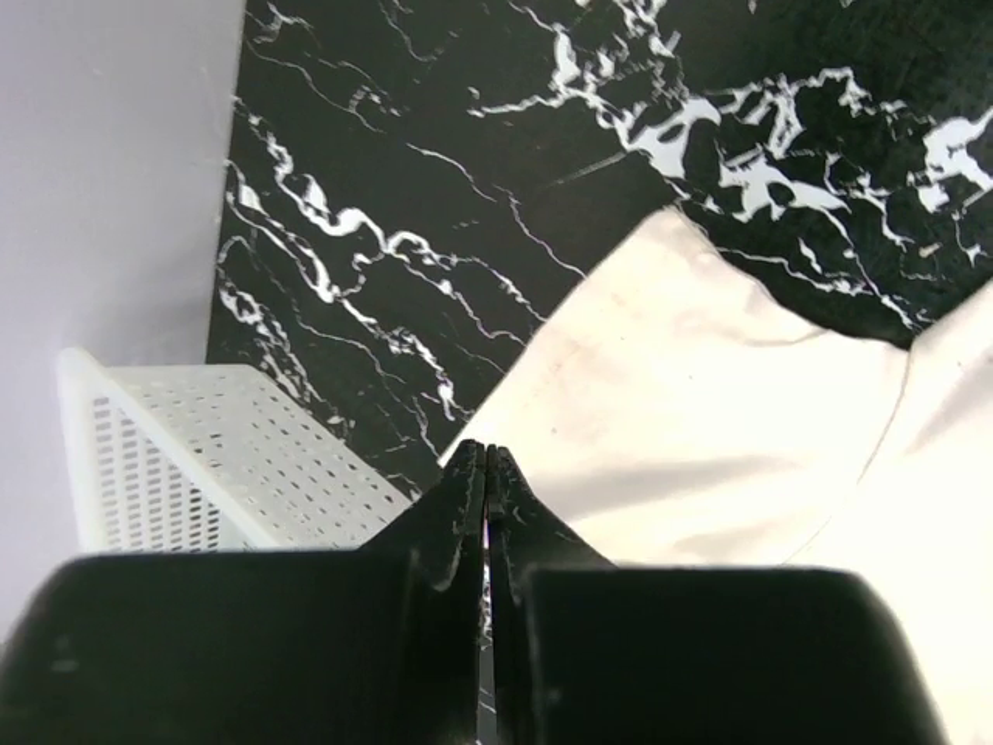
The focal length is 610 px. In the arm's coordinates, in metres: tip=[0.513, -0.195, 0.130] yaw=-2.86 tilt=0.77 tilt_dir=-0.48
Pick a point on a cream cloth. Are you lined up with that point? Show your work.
Cream cloth: pixel (694, 426)
Where the gripper would land if it went straight down: (659, 345)
Offset right in the picture ≈ 0.017 m
Offset up in the picture ≈ -0.031 m
Picture right, in the arm's axes = (cos(yaw), sin(yaw)) = (cos(-2.86), sin(-2.86)) = (-0.961, -0.278)
Picture up, in the arm's axes = (-sin(yaw), cos(yaw)) = (0.278, -0.961)
Move = offset right × picture right + offset up × picture up = 0.017 × (-0.961, -0.278) + (-0.031) × (0.278, -0.961) = (-0.025, 0.025) m
New position = tip + move = (0.513, -0.195) + (-0.025, 0.025) = (0.488, -0.170) m
Distance to move = √((-0.025)² + 0.025²) = 0.035 m
Lined up (within 0.02 m)? 0.035 ≥ 0.02, so no
